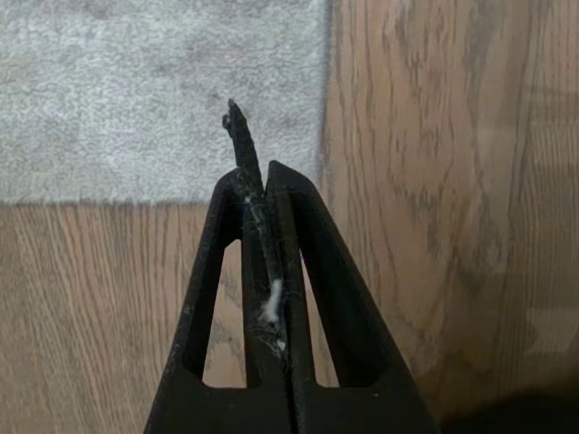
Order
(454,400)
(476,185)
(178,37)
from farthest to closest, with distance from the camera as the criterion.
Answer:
1. (454,400)
2. (476,185)
3. (178,37)

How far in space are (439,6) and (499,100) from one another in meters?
0.081

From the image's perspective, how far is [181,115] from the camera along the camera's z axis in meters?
0.444

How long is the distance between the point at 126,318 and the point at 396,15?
30.7 cm

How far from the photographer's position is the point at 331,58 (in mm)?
458

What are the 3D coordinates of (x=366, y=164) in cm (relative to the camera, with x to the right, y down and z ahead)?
(5.4, -3.8, 49.3)

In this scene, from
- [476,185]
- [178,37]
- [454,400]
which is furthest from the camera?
[454,400]

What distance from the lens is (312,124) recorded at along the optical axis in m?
0.464

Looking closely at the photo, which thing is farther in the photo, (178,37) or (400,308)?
(400,308)

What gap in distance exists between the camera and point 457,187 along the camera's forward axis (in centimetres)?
50.8

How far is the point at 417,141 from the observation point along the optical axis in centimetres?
48.9

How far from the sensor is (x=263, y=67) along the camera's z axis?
0.437 meters

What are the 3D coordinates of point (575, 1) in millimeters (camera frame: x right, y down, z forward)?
(187, -143, 460)

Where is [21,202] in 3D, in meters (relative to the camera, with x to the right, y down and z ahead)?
(-0.196, -0.011, 0.463)

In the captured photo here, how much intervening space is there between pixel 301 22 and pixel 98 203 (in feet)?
0.643

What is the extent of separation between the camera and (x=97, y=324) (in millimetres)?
525

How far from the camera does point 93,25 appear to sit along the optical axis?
41.8 cm

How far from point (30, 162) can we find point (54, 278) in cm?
10.2

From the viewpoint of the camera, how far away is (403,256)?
1.728ft

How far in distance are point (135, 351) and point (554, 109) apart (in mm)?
369

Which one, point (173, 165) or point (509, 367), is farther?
point (509, 367)

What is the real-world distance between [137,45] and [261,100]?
3.53 inches

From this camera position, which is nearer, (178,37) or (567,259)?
(178,37)
